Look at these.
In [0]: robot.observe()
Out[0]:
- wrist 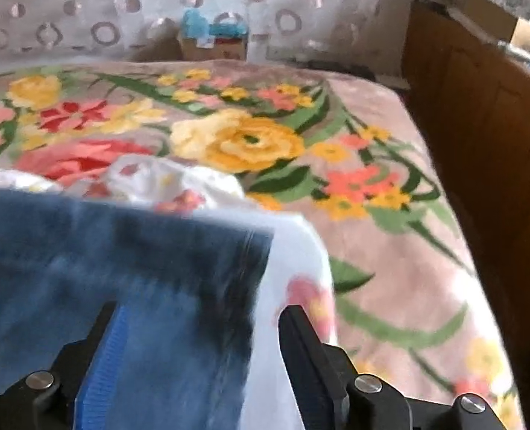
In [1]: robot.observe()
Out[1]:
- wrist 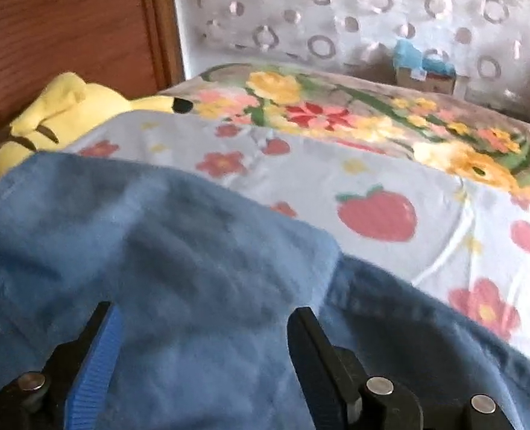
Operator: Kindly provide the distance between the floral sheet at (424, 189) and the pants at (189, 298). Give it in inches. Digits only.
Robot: 11
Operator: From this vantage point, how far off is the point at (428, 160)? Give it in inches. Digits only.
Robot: 37
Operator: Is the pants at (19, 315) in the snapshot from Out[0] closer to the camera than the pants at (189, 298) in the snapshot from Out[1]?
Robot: Yes.
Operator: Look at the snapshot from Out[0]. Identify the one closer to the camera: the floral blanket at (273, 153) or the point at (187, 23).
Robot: floral blanket at (273, 153)
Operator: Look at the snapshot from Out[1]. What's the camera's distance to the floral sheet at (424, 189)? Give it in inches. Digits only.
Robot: 14
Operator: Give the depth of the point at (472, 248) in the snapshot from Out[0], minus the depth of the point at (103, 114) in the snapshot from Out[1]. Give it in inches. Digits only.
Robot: 19
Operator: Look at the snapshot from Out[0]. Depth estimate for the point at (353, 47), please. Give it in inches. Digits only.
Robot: 69
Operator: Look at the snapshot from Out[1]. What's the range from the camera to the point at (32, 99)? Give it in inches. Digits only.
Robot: 31
